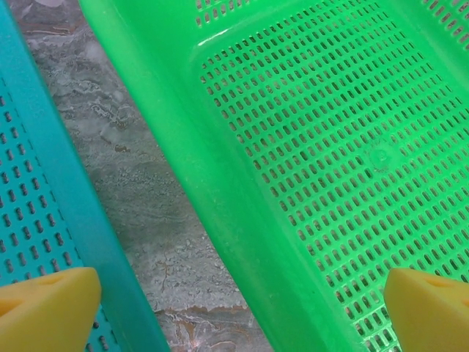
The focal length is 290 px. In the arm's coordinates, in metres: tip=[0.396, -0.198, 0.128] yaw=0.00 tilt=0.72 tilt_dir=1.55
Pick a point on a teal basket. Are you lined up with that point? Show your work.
Teal basket: at (56, 229)
Where the gripper would land if lowered straight down: (241, 282)
Error right in the image ≈ -0.126 m
Error up in the image ≈ 0.028 m
Image right, in the arm's axes = (cos(yaw), sin(yaw)) = (cos(0.00), sin(0.00)) = (1.000, 0.000)
Image up, in the arm's axes = (-sin(yaw), cos(yaw)) = (0.000, 1.000)
Move = error right × image right + error up × image up = -0.126 × (1.000, 0.000) + 0.028 × (0.000, 1.000) = (-0.126, 0.028) m
Target = tip + move = (0.396, -0.198) + (-0.126, 0.028) = (0.270, -0.170) m
Length of the move = √((-0.126)² + 0.028²) = 0.129 m
Lined up (within 0.02 m)? 0.129 ≥ 0.02, so no
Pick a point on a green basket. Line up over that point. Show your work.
Green basket: at (306, 121)
Where the gripper would land if lowered straight down: (241, 282)
Error right in the image ≈ 0.051 m
Error up in the image ≈ 0.109 m
Image right, in the arm's axes = (cos(yaw), sin(yaw)) = (cos(0.00), sin(0.00)) = (1.000, 0.000)
Image up, in the arm's axes = (-sin(yaw), cos(yaw)) = (0.000, 1.000)
Move = error right × image right + error up × image up = 0.051 × (1.000, 0.000) + 0.109 × (0.000, 1.000) = (0.051, 0.109) m
Target = tip + move = (0.396, -0.198) + (0.051, 0.109) = (0.447, -0.089) m
Length of the move = √(0.051² + 0.109²) = 0.120 m
Lined up before the move (within 0.02 m)? 0.120 ≥ 0.02, so no
